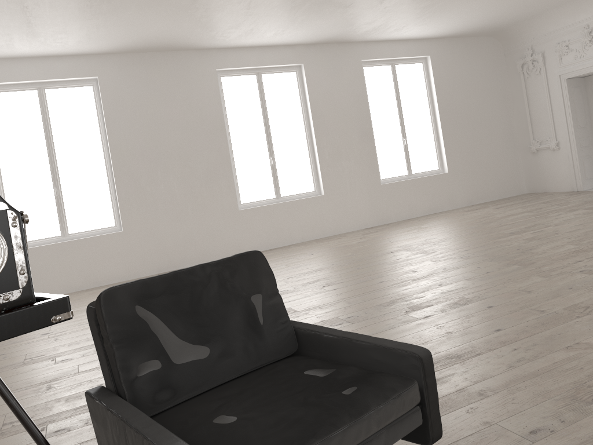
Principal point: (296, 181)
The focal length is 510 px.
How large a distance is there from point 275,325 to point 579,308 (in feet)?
8.55

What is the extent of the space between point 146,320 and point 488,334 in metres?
2.49

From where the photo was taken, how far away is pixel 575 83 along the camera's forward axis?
11.0 m

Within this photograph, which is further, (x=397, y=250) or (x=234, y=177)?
(x=234, y=177)

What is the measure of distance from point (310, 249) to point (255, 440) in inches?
286

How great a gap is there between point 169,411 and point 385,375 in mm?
813

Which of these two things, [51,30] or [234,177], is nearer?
[51,30]

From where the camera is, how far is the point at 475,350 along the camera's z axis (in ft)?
10.7

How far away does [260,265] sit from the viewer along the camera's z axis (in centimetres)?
243

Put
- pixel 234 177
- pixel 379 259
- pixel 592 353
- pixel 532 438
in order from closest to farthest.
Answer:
pixel 532 438 < pixel 592 353 < pixel 379 259 < pixel 234 177

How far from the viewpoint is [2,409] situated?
356cm

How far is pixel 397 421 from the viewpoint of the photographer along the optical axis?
172 centimetres

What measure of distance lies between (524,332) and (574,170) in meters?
8.87

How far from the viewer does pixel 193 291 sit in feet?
7.15

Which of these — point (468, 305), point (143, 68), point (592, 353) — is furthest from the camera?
point (143, 68)

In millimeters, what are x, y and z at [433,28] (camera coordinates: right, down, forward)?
(2807, -3131, 10494)

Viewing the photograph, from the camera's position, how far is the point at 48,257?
8139mm

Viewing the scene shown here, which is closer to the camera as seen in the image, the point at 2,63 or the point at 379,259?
the point at 379,259

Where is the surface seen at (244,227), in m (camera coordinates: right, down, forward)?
(-0.96, 0.85, 9.45)

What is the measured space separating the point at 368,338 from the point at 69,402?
2.49 meters

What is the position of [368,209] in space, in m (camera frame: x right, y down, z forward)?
(1.47, 0.57, 10.52)

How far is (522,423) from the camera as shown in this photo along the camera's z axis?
2346 mm

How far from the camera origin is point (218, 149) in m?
9.33
